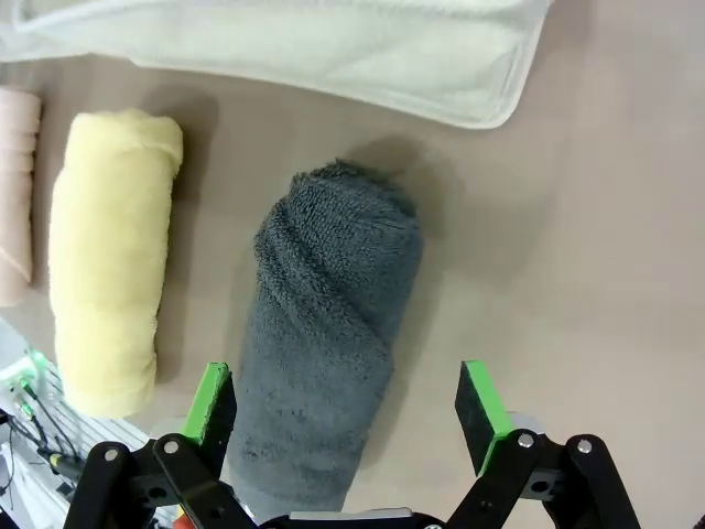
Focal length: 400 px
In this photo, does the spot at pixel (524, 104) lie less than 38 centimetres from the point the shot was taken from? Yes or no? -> yes
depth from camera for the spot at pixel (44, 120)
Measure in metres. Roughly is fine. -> 0.28 metres
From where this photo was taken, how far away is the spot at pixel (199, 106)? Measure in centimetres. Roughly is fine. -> 24 centimetres
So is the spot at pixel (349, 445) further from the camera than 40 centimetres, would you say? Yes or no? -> no
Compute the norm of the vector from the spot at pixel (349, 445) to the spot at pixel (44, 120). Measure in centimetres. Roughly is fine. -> 39 centimetres
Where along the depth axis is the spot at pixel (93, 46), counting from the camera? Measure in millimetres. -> 162 millimetres
